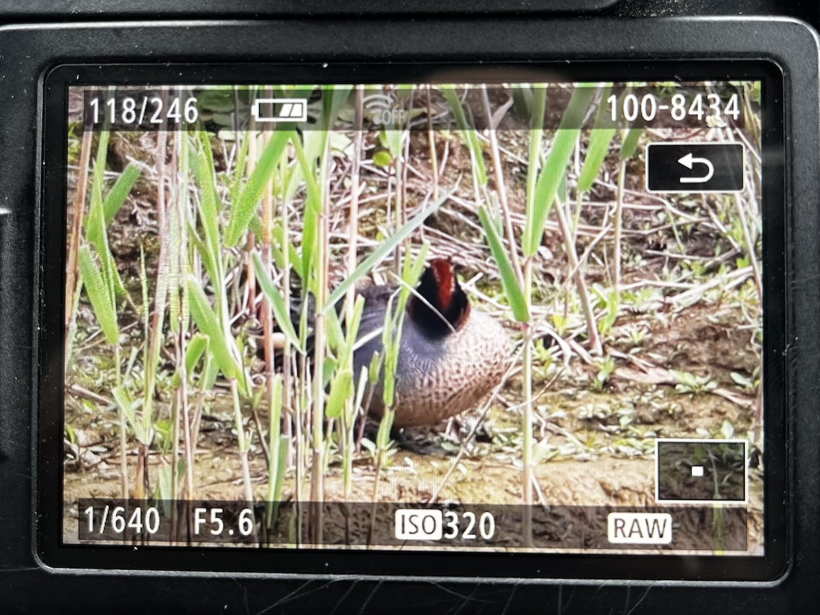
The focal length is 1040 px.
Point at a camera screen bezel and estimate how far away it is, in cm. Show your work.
Location: (409, 558)
Opposite edges: (42, 311), (782, 357)
Size in pixels = √((782 - 42)² + (357 - 311)²) = 741 px
Real size ≈ 6.9 cm
Depth = focal length × real size / size in pixels = 1040 × 6.9 / 741 = 9.7 cm
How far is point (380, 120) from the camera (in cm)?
9.6
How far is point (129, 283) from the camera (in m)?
0.097
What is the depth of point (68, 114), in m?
0.098
